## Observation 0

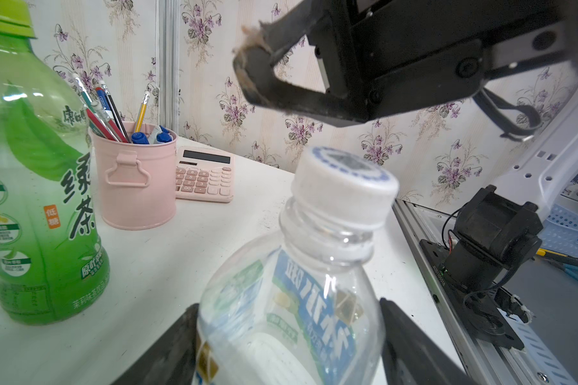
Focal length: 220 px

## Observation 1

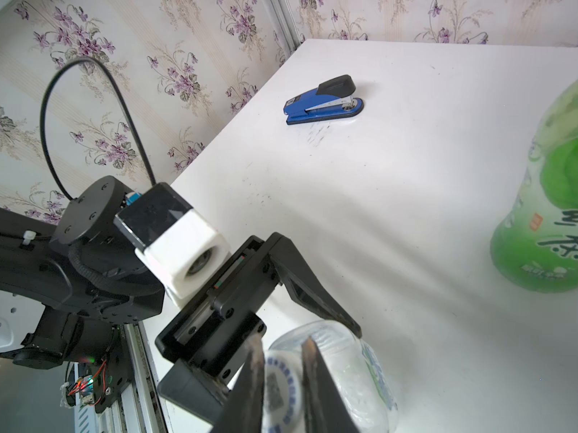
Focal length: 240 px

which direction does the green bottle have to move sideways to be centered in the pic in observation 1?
Left
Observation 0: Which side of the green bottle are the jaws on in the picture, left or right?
Right
